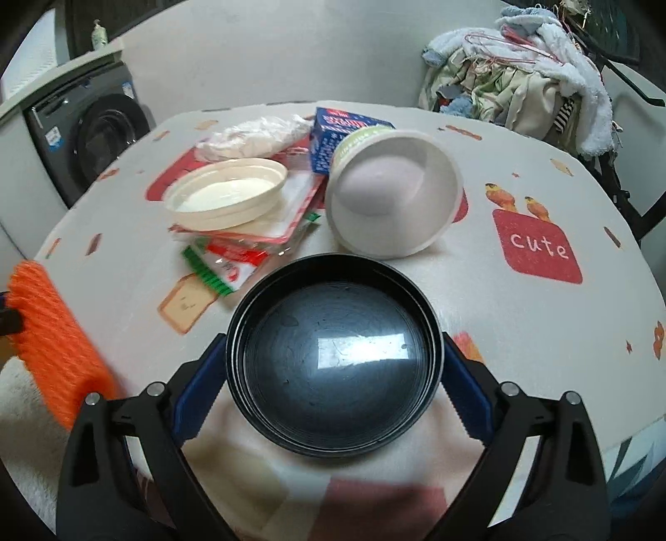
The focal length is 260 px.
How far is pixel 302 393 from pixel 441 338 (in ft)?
0.21

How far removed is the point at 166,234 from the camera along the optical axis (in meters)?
0.21

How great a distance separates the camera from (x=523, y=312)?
5.43 inches

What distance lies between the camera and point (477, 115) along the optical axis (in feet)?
1.90

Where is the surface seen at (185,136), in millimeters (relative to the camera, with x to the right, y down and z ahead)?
(-281, -247, 381)

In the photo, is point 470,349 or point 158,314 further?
point 158,314

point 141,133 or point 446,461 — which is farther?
point 141,133

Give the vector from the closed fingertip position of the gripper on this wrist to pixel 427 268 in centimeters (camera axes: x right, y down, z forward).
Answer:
(6.3, -3.5, 3.7)

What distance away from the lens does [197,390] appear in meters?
0.08

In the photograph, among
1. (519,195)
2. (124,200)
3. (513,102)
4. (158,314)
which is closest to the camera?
(158,314)

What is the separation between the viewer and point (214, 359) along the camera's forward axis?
0.308ft

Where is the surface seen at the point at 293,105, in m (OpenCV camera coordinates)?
(-0.078, -0.310, 0.422)

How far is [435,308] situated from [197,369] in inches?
5.20

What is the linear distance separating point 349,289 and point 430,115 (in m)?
0.40

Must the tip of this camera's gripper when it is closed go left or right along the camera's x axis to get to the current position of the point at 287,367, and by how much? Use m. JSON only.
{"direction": "left", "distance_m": 0.022}

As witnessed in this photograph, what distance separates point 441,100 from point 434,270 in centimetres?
88.9

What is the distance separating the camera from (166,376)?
125mm

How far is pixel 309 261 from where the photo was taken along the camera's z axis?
127 mm

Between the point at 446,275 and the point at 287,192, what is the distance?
0.14 meters

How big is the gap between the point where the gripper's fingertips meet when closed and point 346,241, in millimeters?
59

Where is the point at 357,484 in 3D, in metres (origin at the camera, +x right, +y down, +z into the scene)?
(0.012, 0.106, 0.090)

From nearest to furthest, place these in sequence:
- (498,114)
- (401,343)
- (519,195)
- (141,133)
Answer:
(401,343), (519,195), (498,114), (141,133)

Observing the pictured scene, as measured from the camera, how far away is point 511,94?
1.482 ft

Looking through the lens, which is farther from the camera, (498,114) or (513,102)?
(498,114)

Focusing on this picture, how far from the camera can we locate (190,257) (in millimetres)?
172

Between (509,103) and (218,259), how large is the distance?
0.76 meters

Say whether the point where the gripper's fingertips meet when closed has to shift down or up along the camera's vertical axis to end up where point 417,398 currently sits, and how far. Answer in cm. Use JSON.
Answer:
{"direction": "down", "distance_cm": 2.0}
